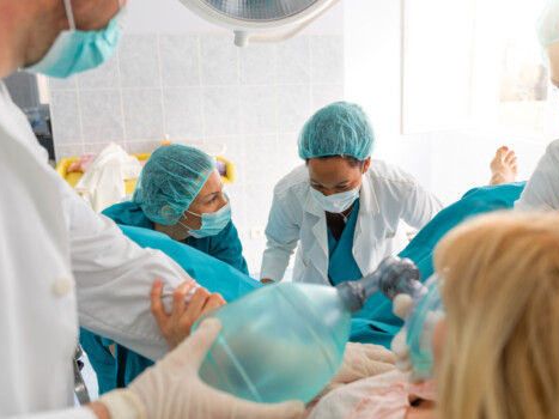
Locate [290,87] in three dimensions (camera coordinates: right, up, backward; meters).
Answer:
(0.07, 0.79, -3.60)

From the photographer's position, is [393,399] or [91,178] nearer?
[393,399]

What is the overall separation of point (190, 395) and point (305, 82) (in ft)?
10.0

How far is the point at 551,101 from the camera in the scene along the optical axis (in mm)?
3343

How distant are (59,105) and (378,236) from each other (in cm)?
222

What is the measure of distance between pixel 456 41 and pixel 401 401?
129 inches

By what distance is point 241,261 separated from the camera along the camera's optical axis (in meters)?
2.13

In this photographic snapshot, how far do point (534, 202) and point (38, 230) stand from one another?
112 cm

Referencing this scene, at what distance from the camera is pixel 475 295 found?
61 centimetres

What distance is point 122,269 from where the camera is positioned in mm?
1081

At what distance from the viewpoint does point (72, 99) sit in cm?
337

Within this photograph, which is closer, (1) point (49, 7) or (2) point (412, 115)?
(1) point (49, 7)

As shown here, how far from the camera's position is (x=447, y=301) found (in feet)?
2.14

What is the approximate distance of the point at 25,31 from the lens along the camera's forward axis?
2.49 feet

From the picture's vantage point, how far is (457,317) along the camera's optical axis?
2.06 ft

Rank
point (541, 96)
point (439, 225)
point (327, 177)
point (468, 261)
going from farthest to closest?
point (541, 96) > point (327, 177) > point (439, 225) > point (468, 261)

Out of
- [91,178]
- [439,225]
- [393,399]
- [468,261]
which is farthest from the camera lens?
[91,178]

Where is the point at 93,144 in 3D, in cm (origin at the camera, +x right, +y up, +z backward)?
(-113, 40, -344)

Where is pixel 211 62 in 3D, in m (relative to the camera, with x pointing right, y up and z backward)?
(-0.42, 0.91, -3.47)

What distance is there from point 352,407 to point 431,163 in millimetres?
3621

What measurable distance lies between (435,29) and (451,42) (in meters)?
0.23

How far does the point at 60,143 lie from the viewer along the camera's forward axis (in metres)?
3.41

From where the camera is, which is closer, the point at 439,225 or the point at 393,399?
the point at 393,399
